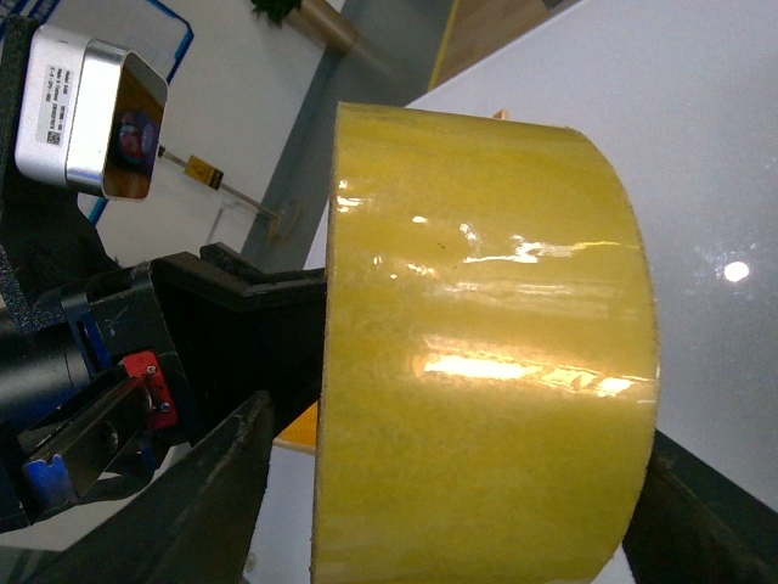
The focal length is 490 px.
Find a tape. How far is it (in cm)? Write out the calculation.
Location: (490, 396)
Endpoints: (327, 343), (657, 362)
Apparent size = sqrt((657 - 327)^2 + (362 - 343)^2) = 331 px
Physical size ≈ 4.9 cm
Distance from the camera = focal length * physical size / apparent size = 490 * 4.9 / 331 = 7.3 cm
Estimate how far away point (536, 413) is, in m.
0.070
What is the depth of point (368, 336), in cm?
6.8
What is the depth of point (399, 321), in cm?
6.9
